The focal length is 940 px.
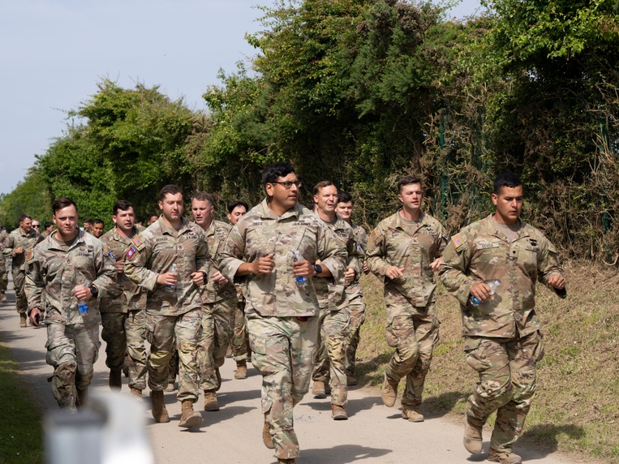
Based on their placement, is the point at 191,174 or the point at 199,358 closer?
the point at 199,358

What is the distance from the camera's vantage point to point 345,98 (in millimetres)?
19316

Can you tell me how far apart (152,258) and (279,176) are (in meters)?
2.77

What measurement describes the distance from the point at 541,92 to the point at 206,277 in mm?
5659

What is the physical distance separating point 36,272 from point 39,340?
8913 millimetres

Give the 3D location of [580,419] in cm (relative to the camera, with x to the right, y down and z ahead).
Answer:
(253, 175, 881)

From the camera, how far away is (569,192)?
494 inches

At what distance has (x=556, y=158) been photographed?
501 inches

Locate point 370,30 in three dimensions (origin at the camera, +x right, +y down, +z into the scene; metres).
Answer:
(1.14, -3.77, 17.59)

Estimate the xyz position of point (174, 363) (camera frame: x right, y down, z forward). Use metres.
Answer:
(-1.65, 1.60, 11.39)

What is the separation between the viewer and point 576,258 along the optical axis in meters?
12.5

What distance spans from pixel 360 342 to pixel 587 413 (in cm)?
632

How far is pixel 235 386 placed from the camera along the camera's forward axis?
12.6 m

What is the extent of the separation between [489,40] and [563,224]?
2719 millimetres

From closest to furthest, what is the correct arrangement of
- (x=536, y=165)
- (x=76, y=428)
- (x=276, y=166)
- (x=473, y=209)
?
(x=76, y=428) → (x=276, y=166) → (x=536, y=165) → (x=473, y=209)

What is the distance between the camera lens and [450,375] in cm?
1149

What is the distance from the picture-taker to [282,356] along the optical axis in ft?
24.8

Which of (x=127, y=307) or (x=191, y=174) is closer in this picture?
(x=127, y=307)

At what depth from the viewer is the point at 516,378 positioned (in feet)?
25.8

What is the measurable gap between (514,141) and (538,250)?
6.18m

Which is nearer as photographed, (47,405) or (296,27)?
(47,405)

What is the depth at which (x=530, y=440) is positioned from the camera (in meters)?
8.77

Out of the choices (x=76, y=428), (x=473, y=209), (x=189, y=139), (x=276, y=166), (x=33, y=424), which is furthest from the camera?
(x=189, y=139)
